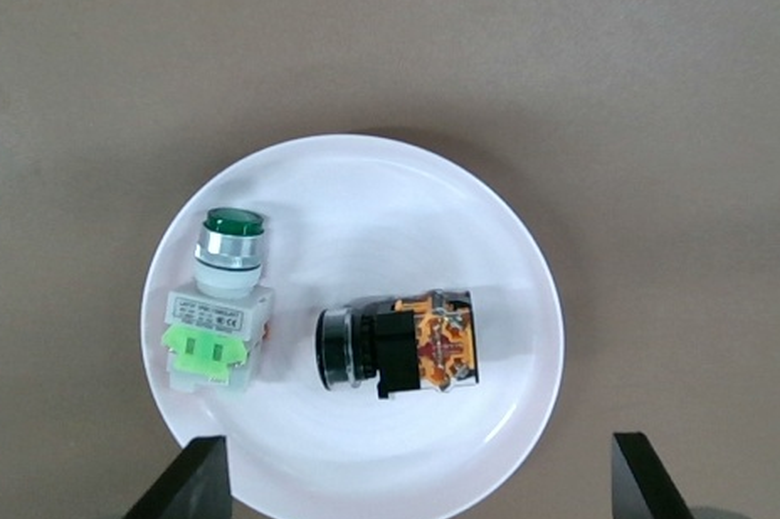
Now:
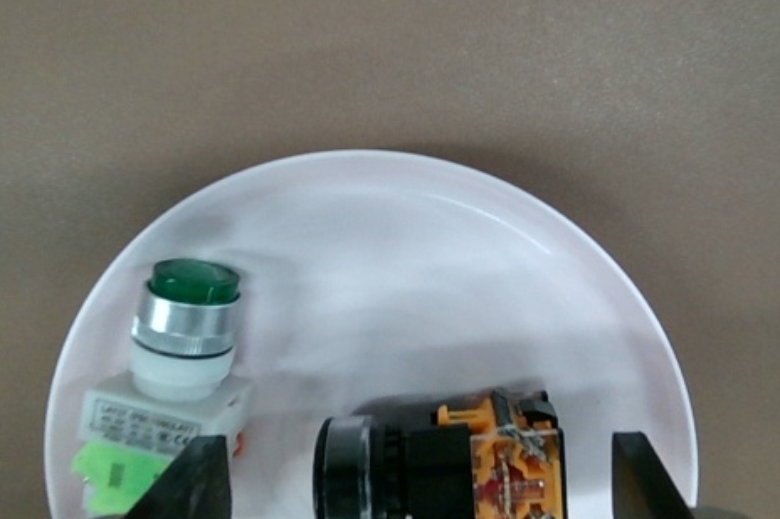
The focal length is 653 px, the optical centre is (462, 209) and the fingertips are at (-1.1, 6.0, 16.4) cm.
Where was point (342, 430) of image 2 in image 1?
[333, 317]
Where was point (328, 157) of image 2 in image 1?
[319, 139]
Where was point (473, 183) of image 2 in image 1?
[418, 156]
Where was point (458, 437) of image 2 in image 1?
[406, 317]
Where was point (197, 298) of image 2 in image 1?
[237, 232]
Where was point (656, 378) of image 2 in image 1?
[539, 282]
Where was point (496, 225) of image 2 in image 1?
[435, 183]
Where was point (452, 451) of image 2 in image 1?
[402, 325]
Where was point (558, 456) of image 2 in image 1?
[470, 326]
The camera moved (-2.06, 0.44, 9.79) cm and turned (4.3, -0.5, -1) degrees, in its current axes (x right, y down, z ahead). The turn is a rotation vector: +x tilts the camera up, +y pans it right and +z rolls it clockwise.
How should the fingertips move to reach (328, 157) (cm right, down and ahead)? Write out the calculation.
Same point in image 1: (319, 139)
Lens distortion: small
With the camera's turn undone = (319, 139) rotated by (-4.3, 0.5, 1) degrees = (327, 186)
Shift in y = 186 - 157 = 29 px
Pixels from centre = 186 - 209 = -23 px
Depth = (focal length * move down - pixels from centre * move ahead) / shift = (653 * 0.44 - (-23) * 9.79) / 29 = (287.32 - (-225.17)) / 29 = 512.49 / 29 = 17.7 cm
Right of the camera = (x - centre x) * depth / focal length = (328 - 462) * 17.7 / 653 = -3.6 cm
Down from the camera = (y - centre y) * depth / focal length = (157 - 209) * 17.7 / 653 = -1.4 cm
Offset = (right, down, depth) - fingertips = (-3.6, -1.4, 17.7) - (-1.1, 6.0, 16.4) = (-2.5, -7.4, 1.3) cm
Would closing now pinch that exact spot? no
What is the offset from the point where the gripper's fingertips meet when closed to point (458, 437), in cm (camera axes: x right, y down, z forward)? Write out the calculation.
Same point in image 1: (406, 317)
Lens distortion: small
With the camera's turn undone = (406, 317) rotated by (-4.3, 0.5, 1) degrees = (409, 367)
Shift in y = 367 - 437 = -70 px
Pixels from centre = 367 - 209 = 158 px
Depth = (focal length * move down - pixels from centre * move ahead) / shift = (653 * 0.44 - 158 * 9.79) / (-70) = (287.32 - 1546.82) / (-70) = -1259.5 / (-70) = 18.0 cm
Right of the camera = (x - centre x) * depth / focal length = (458 - 462) * 18.0 / 653 = -0.1 cm
Down from the camera = (y - centre y) * depth / focal length = (437 - 209) * 18.0 / 653 = 6.3 cm
Offset = (right, down, depth) - fingertips = (-0.1, 6.3, 18.0) - (-1.1, 6.0, 16.4) = (1.0, 0.3, 1.6) cm
Would closing now pinch that exact spot? no
